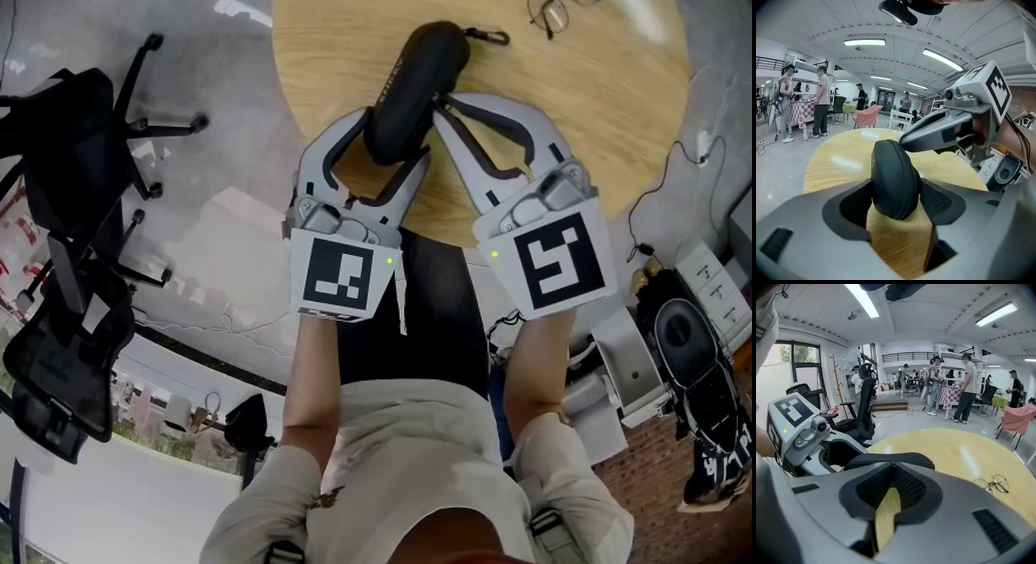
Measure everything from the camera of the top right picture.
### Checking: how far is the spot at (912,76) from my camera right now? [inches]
154.0 in, roughly.

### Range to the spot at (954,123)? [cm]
About 9.2 cm from the camera.

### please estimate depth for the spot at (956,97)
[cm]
About 11.2 cm.

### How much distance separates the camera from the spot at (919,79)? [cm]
It's about 404.8 cm away.

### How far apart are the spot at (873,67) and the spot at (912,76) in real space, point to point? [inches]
It comes to 85.9 in.

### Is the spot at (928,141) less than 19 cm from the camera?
Yes

